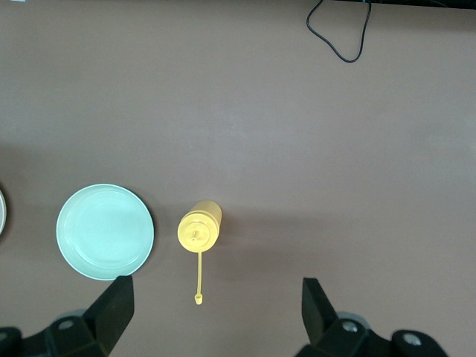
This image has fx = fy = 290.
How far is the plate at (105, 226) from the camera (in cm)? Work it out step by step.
Actual size ≈ 19.6 cm
Edge pixels: (56, 232), (153, 232)
Apparent size = 153 - 56 = 97 px
Depth = focal length × actual size / apparent size = 290 × 19.6 / 97 = 58.6 cm
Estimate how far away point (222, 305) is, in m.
0.61
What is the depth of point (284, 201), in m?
0.60
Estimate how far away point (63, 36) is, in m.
0.58
